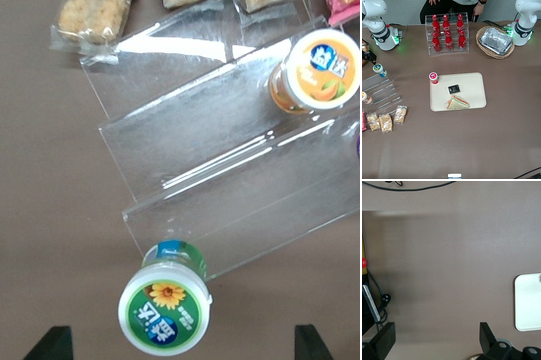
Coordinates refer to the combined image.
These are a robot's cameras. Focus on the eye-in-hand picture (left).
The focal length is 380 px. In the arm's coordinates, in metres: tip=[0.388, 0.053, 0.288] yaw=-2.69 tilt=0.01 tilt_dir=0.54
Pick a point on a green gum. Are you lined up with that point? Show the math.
Green gum: at (163, 307)
Going straight down, the gripper lands at: (196, 272)
Offset right in the picture: about -0.019 m
Offset up in the picture: about -0.019 m
Picture right, in the arm's axes = (cos(yaw), sin(yaw)) = (cos(-2.69), sin(-2.69)) = (-0.900, -0.436)
Picture up, in the arm's axes = (-sin(yaw), cos(yaw)) = (0.436, -0.900)
Move = offset right * picture right + offset up * picture up = -0.019 * (-0.900, -0.436) + (-0.019) * (0.436, -0.900) = (0.009, 0.025) m
Goal = tip + move = (0.388, 0.053) + (0.009, 0.025) = (0.397, 0.078) m
Length of the move = sqrt(0.009^2 + 0.025^2) = 0.027 m
Lined up (within 0.02 m)? 0.027 >= 0.02, so no
